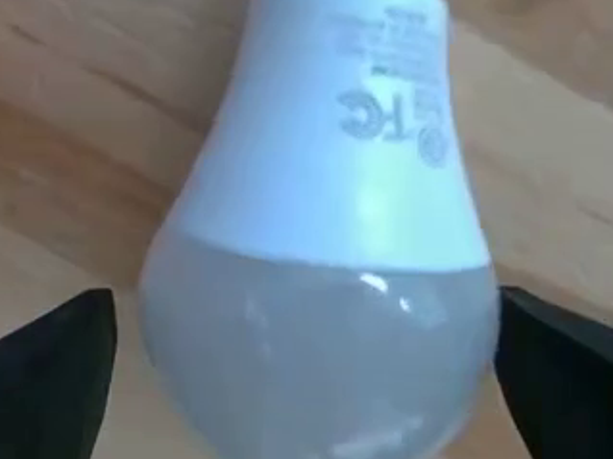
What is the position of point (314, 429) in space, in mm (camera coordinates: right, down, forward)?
(1, 28, 90)

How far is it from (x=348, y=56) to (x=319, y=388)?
4.7 cm

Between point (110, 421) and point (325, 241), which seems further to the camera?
point (110, 421)

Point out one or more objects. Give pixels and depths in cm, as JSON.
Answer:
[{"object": "lightbulb", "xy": [335, 225], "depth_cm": 8.7}]

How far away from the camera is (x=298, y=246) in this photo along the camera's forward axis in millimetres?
86

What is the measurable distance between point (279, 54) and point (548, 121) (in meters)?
0.06

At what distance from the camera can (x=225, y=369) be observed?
0.295 feet

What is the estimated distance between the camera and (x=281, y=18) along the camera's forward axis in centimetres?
9.2

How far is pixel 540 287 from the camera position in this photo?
14.1cm

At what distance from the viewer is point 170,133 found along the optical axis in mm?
128

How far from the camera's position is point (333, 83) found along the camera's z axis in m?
0.09

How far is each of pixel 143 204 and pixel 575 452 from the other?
9.3cm

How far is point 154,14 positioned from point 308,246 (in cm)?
6.3

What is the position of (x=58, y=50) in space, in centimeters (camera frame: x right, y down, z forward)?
(-5.1, -3.7, 12.2)

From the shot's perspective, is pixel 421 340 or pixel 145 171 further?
pixel 145 171

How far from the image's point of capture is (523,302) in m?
0.10

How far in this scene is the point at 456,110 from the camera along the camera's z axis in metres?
0.13

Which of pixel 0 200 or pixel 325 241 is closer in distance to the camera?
pixel 325 241
